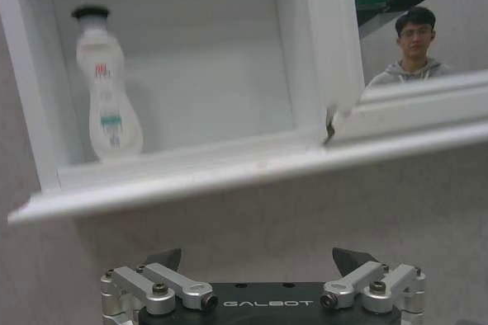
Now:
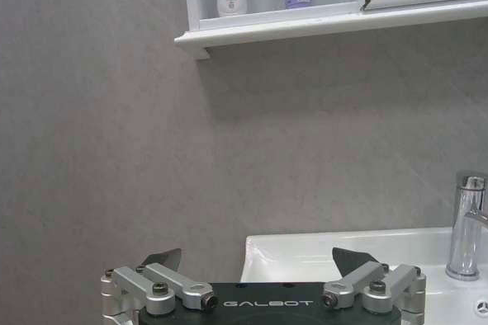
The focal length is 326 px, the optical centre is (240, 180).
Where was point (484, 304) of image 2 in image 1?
out of view
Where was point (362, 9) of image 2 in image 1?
[324, 144]
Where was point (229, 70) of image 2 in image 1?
[126, 215]
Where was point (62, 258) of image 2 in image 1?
out of view
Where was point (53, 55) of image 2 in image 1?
out of view
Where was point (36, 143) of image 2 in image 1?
out of view
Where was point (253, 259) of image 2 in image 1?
out of view
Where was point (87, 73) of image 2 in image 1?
out of view
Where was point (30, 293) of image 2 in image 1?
out of view
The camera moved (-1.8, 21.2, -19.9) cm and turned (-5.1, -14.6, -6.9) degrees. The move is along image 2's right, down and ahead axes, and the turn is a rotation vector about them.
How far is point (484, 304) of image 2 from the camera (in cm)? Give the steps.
In image 1: out of view, so can't triangulate
Depth by eye ≈ 53.5 cm
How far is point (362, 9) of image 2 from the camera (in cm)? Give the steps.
In image 1: (324, 144)
Lens distortion: small
Without the rotation = (324, 144) rotated by (5.1, 14.6, 6.9) degrees = (429, 126)
Disparity in y = 126 − 9 = 117 px
Pixels from centre = 126 − 180 = -54 px
Depth = (focal length × move down − pixels from centre × move ahead) ÷ disparity = (326 × 21.2 − (-54) × (-19.9)) ÷ 117 = (6911.2 − 1074.6) ÷ 117 = 5836.6 ÷ 117 = 49.9 cm
